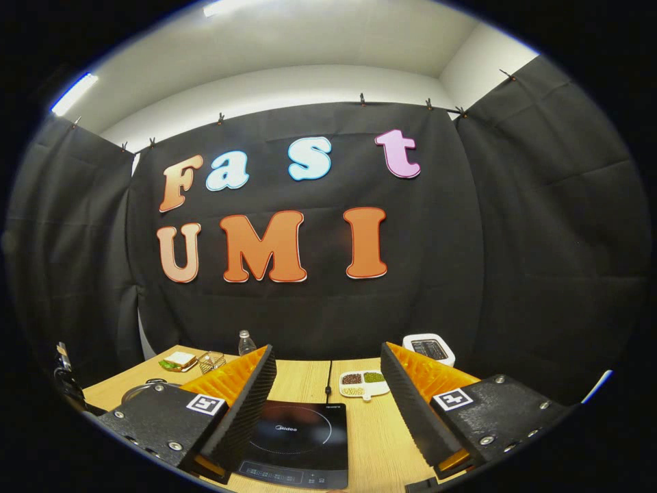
**Question:** Is it more than 80 inches from the camera to the spot at (290, 265)? Reply YES or NO.
**Answer:** NO

**Question:** how far behind the spot at (325, 404), depth-wise, is the spot at (383, 302) (inches)? Just the number.
**Answer:** 16.0

**Question:** Give me the range from the camera to the spot at (464, 280). (Unit: inches) Just the number.
**Answer:** 31.8

**Question:** Check whether the distance from the camera to the spot at (378, 313) is below 10 inches. Reply YES or NO.
**Answer:** NO

